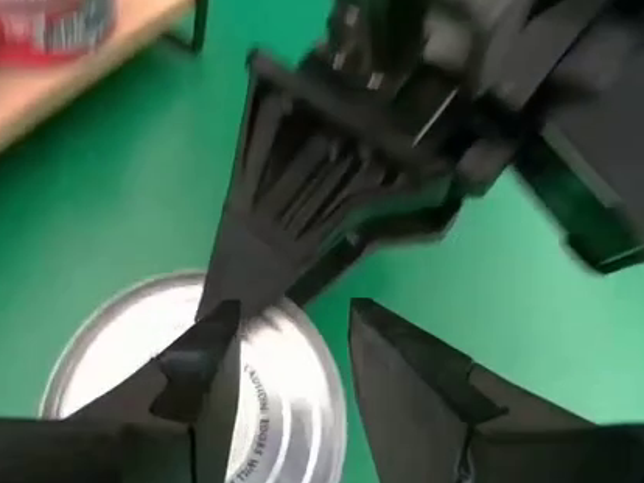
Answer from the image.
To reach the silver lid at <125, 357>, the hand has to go left.
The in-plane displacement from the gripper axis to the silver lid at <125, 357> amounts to 4.7 cm left and 2.8 cm down.
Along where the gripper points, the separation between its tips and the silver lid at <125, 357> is 2.9 cm.
